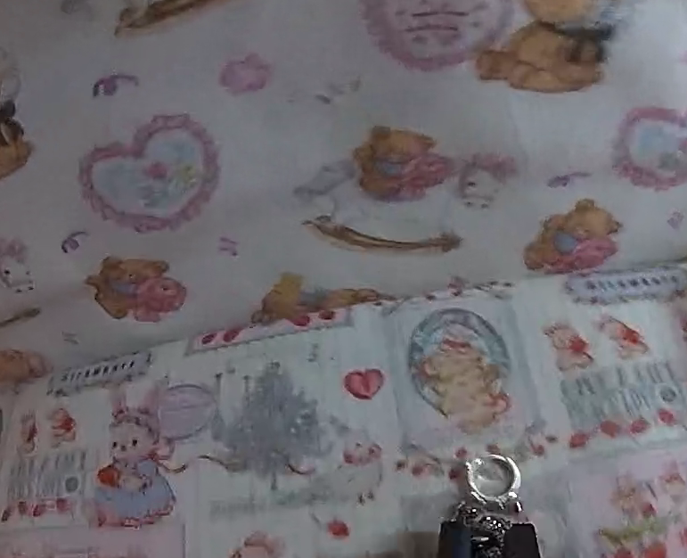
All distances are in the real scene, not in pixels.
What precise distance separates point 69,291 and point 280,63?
0.092m

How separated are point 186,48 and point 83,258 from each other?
6.8 centimetres

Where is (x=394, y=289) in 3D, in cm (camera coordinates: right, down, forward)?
(1.5, 0.3, 16.3)

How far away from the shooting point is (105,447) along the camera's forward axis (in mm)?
150

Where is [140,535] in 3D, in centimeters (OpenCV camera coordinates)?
(-5.9, 6.4, 13.1)

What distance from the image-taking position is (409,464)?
0.131 metres

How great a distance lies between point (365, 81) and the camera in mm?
114

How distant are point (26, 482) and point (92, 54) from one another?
0.127 metres

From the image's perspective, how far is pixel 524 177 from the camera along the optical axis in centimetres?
13.4

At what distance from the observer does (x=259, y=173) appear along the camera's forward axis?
0.132 meters

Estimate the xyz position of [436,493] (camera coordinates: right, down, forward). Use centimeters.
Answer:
(2.2, 5.2, 12.4)

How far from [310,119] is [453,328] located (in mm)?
72

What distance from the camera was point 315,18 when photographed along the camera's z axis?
0.335ft

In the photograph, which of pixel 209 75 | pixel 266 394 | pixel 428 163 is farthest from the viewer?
pixel 266 394

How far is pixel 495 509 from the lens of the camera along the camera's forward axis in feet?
0.385

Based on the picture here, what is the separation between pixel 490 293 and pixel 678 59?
87mm

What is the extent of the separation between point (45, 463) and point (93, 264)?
0.212 ft

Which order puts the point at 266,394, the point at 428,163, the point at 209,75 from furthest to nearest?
1. the point at 266,394
2. the point at 428,163
3. the point at 209,75

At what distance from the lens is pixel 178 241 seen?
145mm

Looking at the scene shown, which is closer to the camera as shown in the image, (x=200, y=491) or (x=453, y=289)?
(x=200, y=491)

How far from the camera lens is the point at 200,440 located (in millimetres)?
146

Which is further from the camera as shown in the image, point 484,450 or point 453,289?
point 453,289

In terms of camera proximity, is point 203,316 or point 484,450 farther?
point 203,316
